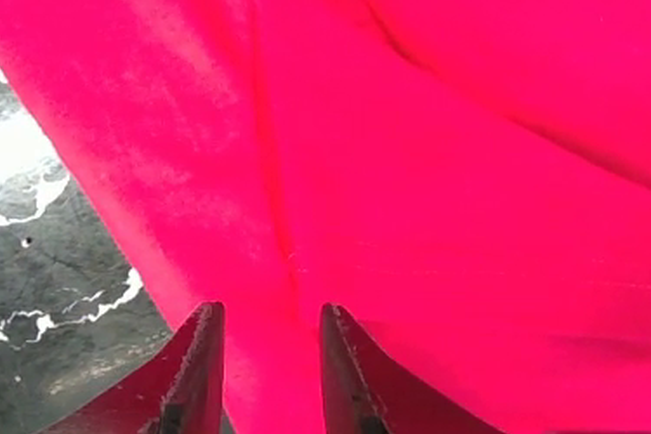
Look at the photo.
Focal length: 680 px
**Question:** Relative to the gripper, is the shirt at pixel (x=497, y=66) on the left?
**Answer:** nope

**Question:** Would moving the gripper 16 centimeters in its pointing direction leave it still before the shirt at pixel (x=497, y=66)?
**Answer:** nope

